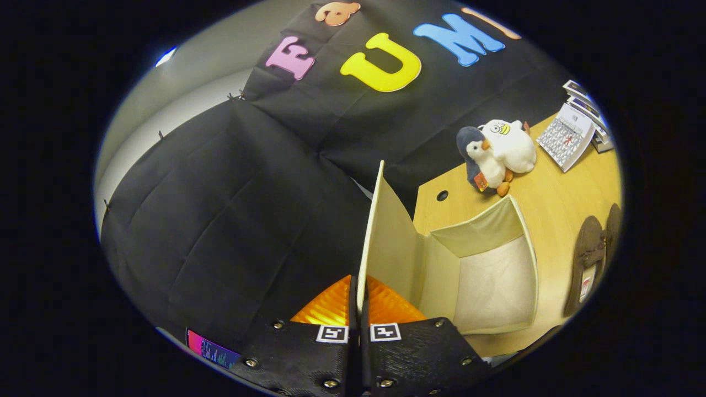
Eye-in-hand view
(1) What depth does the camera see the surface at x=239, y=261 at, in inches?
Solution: 22.0
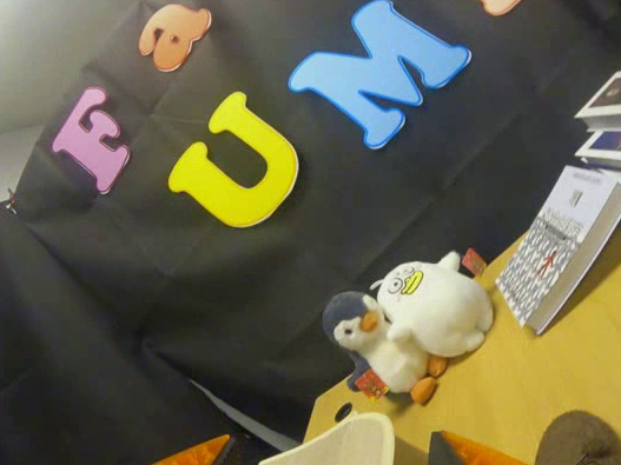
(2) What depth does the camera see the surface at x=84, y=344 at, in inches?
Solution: 36.3
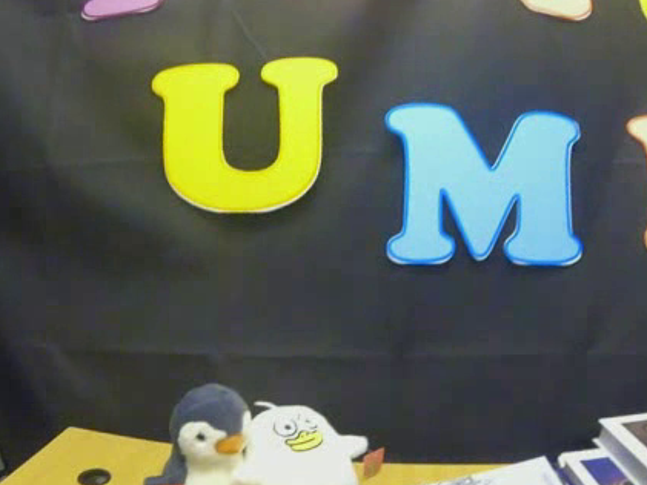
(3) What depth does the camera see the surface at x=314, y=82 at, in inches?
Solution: 33.2
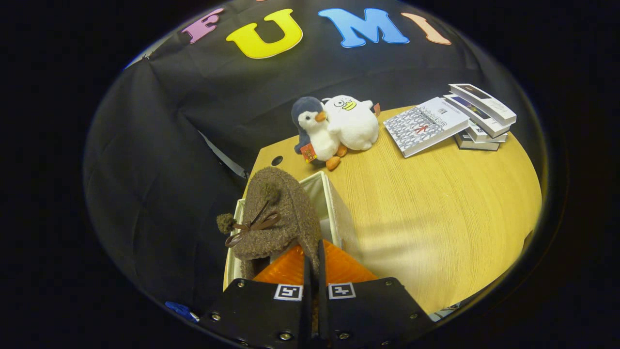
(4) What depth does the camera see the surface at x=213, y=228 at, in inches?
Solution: 28.3
